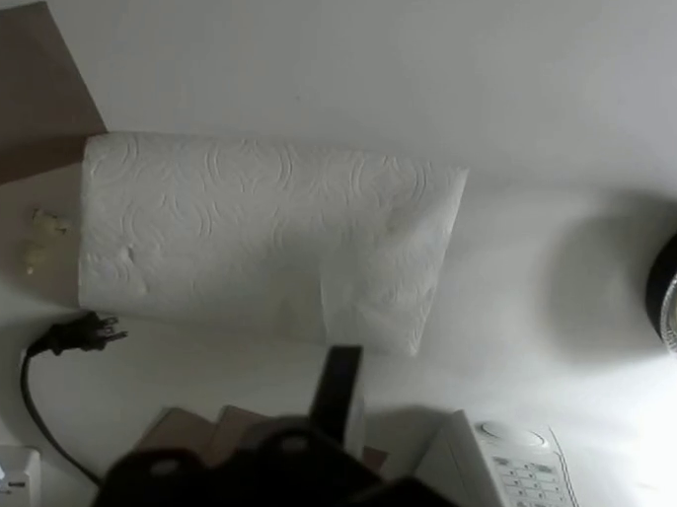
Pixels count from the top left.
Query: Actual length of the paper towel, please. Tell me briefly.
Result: Best guess, 27.6 cm.
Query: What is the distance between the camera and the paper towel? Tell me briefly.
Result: 54.1 cm.
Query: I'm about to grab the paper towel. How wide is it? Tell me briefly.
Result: Somewhere near 15.6 cm.
